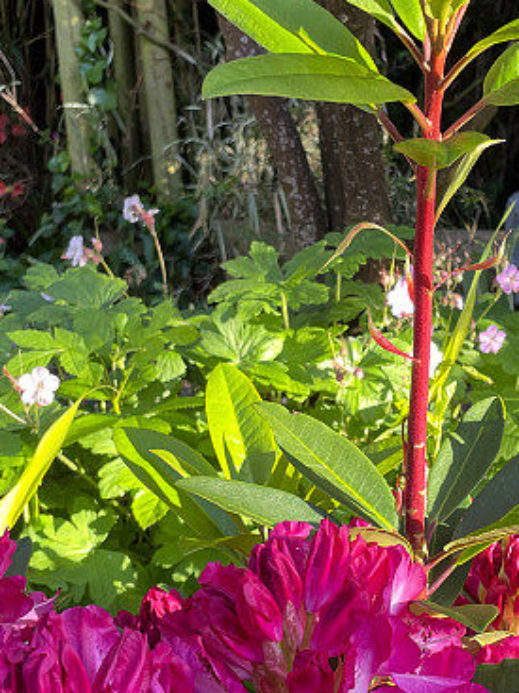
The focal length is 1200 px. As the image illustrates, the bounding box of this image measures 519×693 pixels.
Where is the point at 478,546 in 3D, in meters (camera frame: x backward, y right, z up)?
(-0.62, 0.12, -0.11)

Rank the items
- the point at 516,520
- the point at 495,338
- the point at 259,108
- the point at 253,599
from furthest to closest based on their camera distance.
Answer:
the point at 259,108 → the point at 495,338 → the point at 516,520 → the point at 253,599

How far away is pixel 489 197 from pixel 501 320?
11.8ft

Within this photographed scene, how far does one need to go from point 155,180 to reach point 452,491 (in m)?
4.34

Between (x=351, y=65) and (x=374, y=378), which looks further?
(x=374, y=378)

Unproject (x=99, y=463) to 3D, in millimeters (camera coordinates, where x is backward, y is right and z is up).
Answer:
(-1662, -219, -161)

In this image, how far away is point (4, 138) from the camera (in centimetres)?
533

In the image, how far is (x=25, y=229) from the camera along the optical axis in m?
5.41

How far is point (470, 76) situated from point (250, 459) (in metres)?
5.42

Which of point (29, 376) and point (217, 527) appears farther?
point (29, 376)

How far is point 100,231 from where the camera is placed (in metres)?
5.00

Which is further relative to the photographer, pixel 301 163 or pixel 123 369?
pixel 301 163

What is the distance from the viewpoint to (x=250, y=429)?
2.97ft

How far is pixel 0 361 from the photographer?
178cm

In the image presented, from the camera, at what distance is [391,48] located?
5225 millimetres

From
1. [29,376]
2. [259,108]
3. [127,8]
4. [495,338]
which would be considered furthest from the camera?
[127,8]

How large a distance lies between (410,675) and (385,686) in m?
0.02

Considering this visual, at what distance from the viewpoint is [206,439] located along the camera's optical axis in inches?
56.5

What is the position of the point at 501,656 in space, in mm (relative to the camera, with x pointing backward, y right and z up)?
(-605, 124, -159)

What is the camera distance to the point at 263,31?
62 centimetres

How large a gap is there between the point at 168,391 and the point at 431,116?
1141 mm

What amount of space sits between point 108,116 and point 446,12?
4628 millimetres

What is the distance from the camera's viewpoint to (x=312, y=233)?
8.61ft
